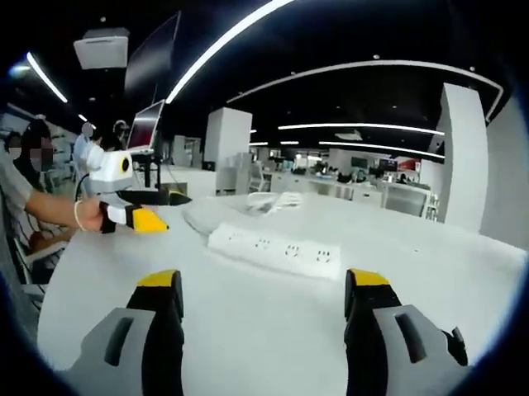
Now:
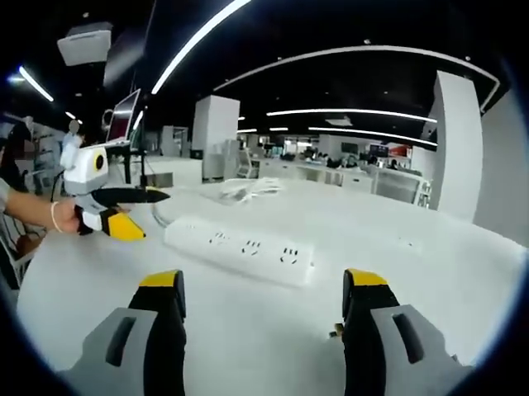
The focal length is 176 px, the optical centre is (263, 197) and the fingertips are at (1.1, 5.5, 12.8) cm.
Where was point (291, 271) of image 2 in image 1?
[325, 268]
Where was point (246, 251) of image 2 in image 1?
[288, 253]
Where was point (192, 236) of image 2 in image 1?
[235, 242]
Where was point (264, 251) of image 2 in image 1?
[302, 253]
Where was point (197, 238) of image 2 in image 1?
[240, 243]
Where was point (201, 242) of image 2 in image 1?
[246, 246]
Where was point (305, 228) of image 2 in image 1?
[327, 236]
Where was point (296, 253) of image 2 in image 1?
[328, 254]
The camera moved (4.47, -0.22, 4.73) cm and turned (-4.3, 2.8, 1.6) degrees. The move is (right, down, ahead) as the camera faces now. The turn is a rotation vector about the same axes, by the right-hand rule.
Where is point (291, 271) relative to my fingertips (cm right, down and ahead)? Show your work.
Match in image 1: (325, 268)
Lens distortion: too large to triangulate
Depth by eye: about 17.3 cm
Right of the camera: about 3.0 cm
Down from the camera: about 7.8 cm
Offset = (right, down, depth) - fingertips = (3.0, 7.8, 17.3) - (1.1, 5.5, 12.8) = (1.9, 2.3, 4.5) cm
Between the fingers? no
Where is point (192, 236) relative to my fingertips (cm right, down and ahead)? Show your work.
Match in image 1: (235, 242)
Lens distortion: too large to triangulate
Depth by eye: about 22.3 cm
Right of the camera: about -9.8 cm
Down from the camera: about 5.3 cm
Offset = (right, down, depth) - fingertips = (-9.8, 5.3, 22.3) - (1.1, 5.5, 12.8) = (-10.9, -0.2, 9.5) cm
Between the fingers? no
